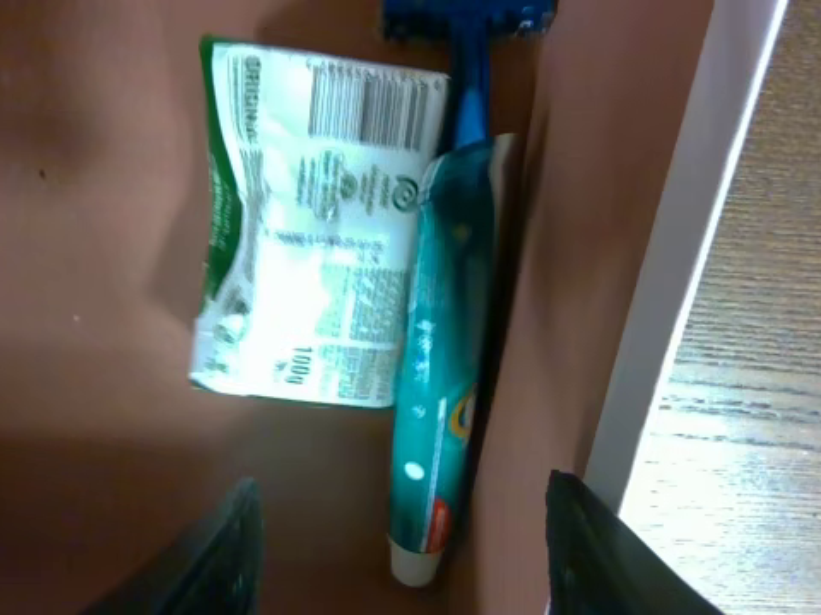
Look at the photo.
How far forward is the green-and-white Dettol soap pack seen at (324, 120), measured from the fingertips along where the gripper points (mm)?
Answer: About 56 millimetres.
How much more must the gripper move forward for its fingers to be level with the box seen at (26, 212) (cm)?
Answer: About 8.0 centimetres.
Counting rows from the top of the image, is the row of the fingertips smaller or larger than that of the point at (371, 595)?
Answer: Smaller.
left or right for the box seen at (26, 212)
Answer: Left.
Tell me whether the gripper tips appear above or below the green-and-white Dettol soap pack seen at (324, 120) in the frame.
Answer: Below.
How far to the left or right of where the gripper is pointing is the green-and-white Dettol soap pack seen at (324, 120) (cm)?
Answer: Left by 1.4 centimetres.
